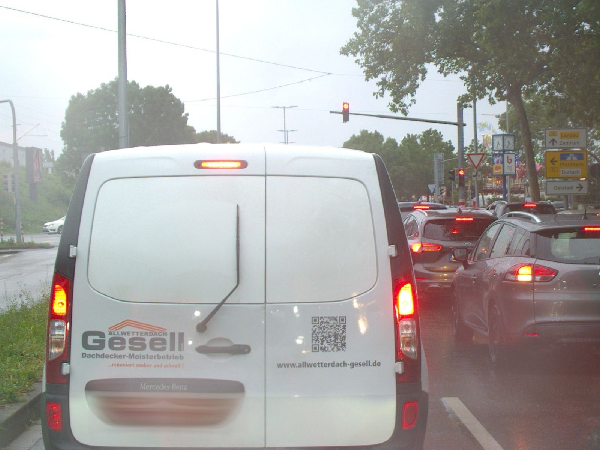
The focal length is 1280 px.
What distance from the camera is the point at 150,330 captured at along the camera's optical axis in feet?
18.0

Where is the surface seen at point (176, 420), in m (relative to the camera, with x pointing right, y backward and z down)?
(-0.52, -5.45, 0.82)

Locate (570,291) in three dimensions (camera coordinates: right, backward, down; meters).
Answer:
(2.39, -11.36, 0.59)

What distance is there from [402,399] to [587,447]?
6.22 m

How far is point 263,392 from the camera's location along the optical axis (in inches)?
215

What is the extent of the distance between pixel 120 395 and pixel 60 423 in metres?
0.29

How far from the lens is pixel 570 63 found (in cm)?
3842

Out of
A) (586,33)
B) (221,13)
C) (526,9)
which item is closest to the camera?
(221,13)

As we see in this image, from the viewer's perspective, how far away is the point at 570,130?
43421 mm

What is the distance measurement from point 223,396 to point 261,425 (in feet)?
0.67

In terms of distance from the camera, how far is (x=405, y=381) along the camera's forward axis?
5.52m

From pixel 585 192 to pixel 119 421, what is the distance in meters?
39.4

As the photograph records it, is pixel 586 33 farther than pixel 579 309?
Yes

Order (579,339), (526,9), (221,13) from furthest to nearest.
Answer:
1. (526,9)
2. (579,339)
3. (221,13)

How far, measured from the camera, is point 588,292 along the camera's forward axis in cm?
1134

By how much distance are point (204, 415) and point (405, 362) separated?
89 cm

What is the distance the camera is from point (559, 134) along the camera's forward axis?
143 ft

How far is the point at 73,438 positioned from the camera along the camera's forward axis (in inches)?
215

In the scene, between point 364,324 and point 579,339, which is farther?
point 579,339

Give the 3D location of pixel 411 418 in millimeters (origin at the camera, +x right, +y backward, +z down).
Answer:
(479, -5529, 827)

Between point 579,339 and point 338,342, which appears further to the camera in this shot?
point 579,339

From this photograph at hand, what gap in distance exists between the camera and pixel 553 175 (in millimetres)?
43358

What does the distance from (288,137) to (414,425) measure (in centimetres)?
135
